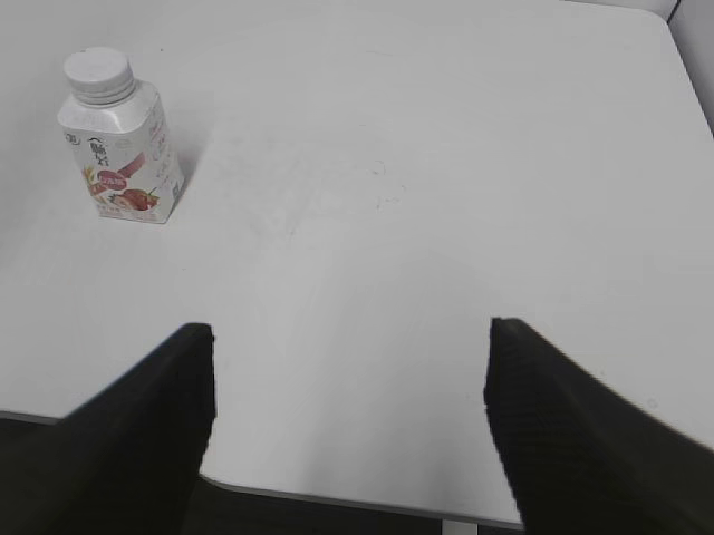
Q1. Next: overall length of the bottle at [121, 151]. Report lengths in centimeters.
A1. Approximately 12.9 cm.

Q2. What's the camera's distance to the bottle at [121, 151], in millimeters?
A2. Approximately 374 mm.

